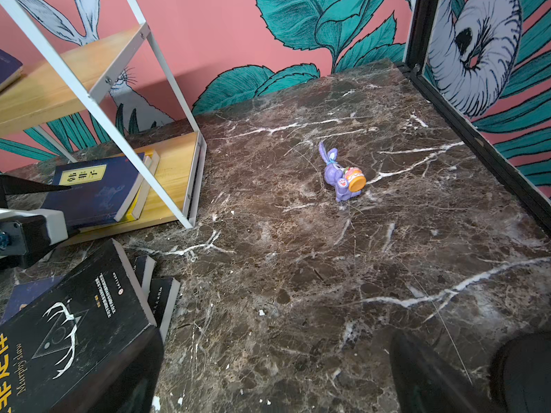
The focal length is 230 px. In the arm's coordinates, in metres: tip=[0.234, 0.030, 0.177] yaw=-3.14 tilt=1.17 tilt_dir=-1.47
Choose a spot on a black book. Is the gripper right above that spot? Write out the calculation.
Black book: at (73, 355)
Spot straight below the gripper: (316, 387)
Gap right in the picture ≈ -0.258 m
Gap up in the picture ≈ 0.025 m
Picture right, in the arm's axes = (cos(yaw), sin(yaw)) = (cos(-3.14), sin(-3.14)) = (-1.000, -0.002)
Picture up, in the arm's axes = (-sin(yaw), cos(yaw)) = (0.002, -1.000)
Move = gap right × picture right + gap up × picture up = -0.258 × (-1.000, -0.002) + 0.025 × (0.002, -1.000) = (0.258, -0.024) m
Goal = tip + move = (0.234, 0.030) + (0.258, -0.024) = (0.492, 0.006) m
Distance to move = √(0.258² + (-0.024)²) = 0.259 m
Lined up (within 0.02 m)? 0.259 ≥ 0.02, so no
